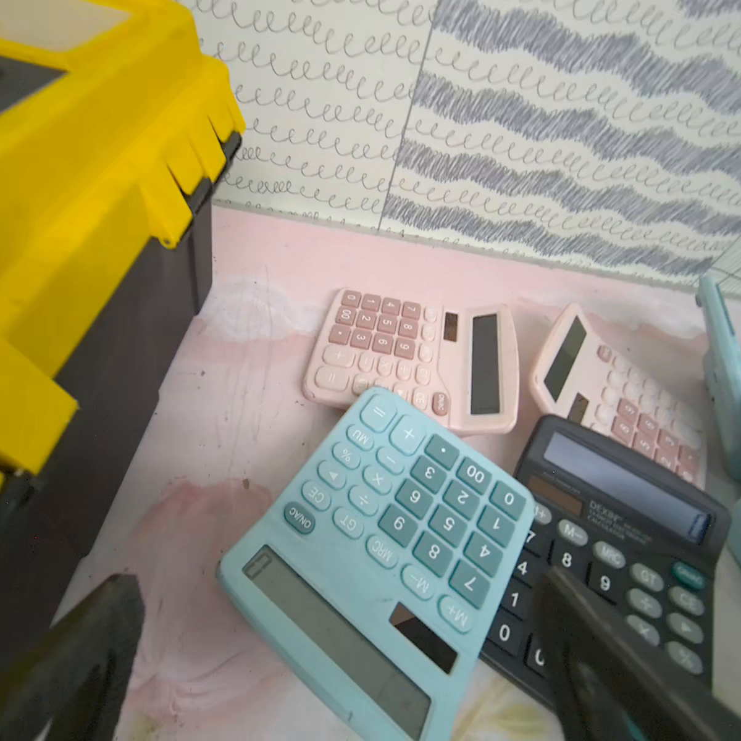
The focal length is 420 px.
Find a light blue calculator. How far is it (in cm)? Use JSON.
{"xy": [367, 575], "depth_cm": 20.6}
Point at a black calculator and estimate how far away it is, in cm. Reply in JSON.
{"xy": [627, 526], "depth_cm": 25.3}
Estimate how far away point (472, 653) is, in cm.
19.3
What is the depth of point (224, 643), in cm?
20.2
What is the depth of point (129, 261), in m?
0.160
